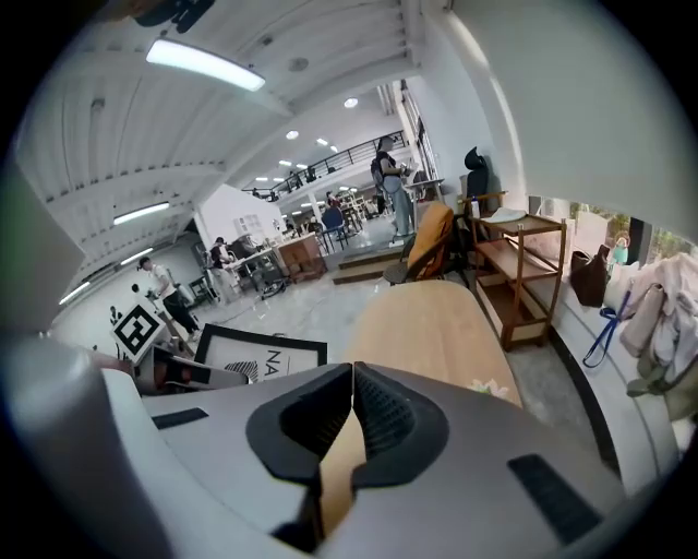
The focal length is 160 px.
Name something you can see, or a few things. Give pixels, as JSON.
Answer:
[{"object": "railed mezzanine", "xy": [337, 162]}]

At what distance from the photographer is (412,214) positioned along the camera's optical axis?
96.48 inches

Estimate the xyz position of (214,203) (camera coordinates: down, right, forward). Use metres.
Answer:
(-2.144, -3.801, 3.521)

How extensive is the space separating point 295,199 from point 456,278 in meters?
4.658

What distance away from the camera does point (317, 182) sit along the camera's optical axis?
419.1 cm

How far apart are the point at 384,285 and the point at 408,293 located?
1176 mm

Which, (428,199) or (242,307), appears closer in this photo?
(428,199)

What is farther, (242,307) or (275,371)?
(242,307)

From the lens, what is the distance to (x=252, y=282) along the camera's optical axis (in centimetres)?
357.4

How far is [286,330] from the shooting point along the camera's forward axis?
68.22 inches

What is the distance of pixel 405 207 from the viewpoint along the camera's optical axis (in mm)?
2356

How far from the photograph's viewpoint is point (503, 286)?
107.4 cm

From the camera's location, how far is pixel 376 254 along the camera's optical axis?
2440 mm

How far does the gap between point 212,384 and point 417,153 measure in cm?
745.6

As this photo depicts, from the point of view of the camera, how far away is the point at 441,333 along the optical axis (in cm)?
50.1

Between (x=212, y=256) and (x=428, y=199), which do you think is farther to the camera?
(x=212, y=256)

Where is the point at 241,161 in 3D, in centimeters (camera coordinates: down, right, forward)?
(-235.3, -216.4, 244.6)

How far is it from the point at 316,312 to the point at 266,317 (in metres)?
0.900
